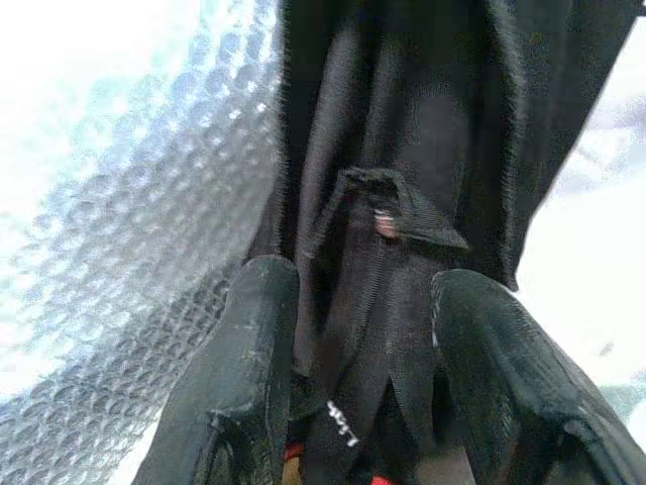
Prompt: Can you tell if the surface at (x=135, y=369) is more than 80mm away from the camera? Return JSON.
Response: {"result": true}

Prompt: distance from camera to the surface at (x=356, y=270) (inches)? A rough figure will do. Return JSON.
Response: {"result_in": 5}

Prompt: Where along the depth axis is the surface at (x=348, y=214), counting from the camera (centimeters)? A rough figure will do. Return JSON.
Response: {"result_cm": 12}

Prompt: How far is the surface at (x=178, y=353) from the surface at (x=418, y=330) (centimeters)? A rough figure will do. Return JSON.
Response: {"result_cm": 11}

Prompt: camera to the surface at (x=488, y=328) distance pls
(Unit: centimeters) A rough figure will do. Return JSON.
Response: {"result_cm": 7}

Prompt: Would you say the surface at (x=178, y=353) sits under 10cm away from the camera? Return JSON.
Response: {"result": false}

